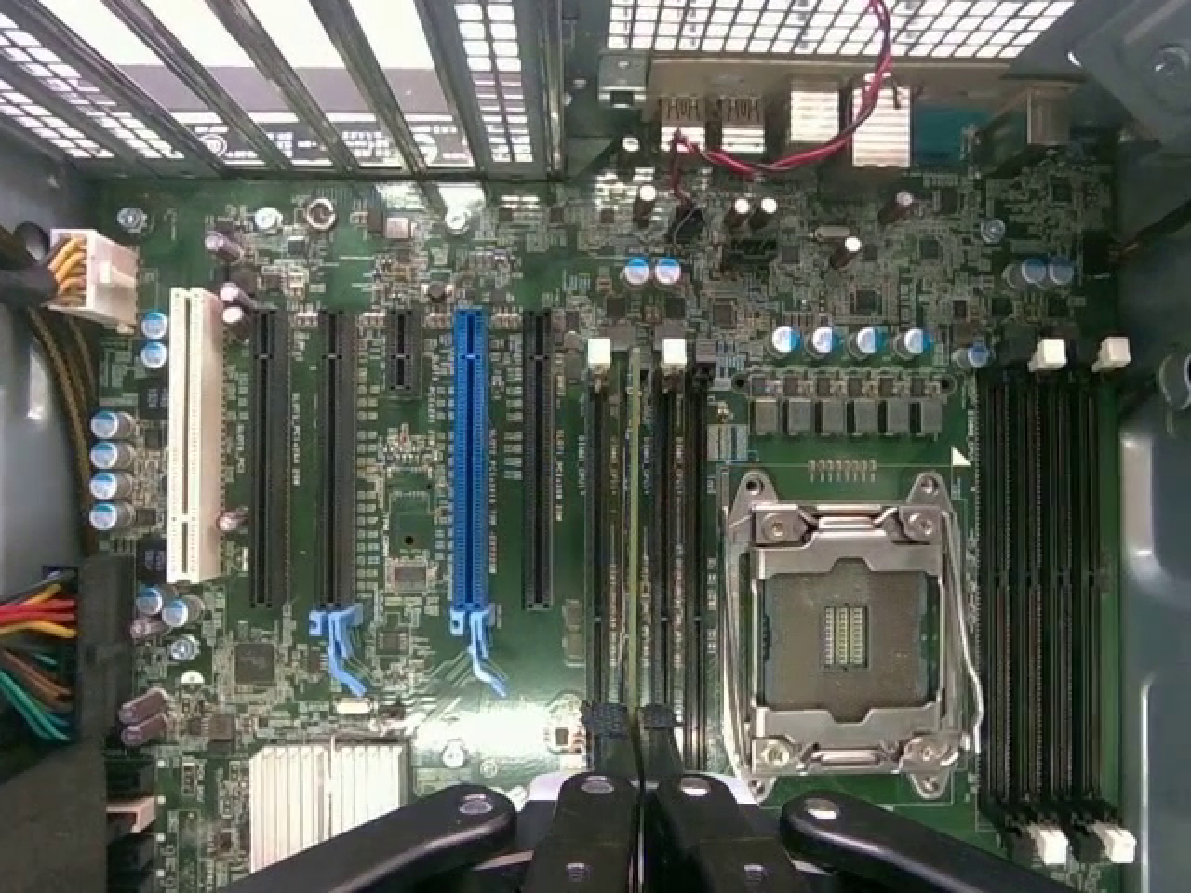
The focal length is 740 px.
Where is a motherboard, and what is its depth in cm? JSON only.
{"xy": [481, 469], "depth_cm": 22.4}
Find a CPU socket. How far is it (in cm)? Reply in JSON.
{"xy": [849, 670], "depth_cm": 23.0}
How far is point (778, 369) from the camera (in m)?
0.233
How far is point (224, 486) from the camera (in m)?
0.226
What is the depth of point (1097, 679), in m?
0.231
